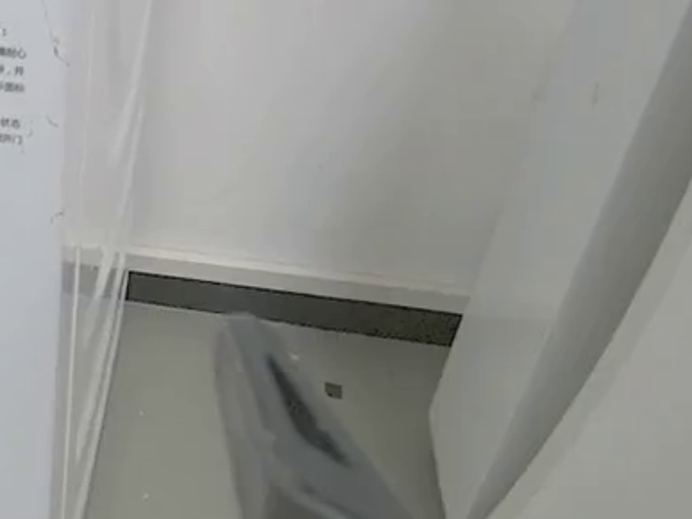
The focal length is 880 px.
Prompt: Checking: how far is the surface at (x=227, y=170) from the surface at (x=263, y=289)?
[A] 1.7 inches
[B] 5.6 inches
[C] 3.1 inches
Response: [B] 5.6 inches

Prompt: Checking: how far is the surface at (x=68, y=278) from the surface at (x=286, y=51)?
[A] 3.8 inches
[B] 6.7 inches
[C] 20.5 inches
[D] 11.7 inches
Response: [C] 20.5 inches

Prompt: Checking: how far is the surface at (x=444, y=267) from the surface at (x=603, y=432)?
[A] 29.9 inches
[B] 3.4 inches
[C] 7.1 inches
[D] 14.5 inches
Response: [D] 14.5 inches

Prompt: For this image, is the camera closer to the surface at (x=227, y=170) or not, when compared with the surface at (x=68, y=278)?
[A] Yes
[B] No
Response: [B] No

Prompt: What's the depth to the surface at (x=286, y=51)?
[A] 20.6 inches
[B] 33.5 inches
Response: [B] 33.5 inches

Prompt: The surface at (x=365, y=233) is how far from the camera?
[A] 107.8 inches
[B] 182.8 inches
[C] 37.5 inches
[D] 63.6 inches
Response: [C] 37.5 inches

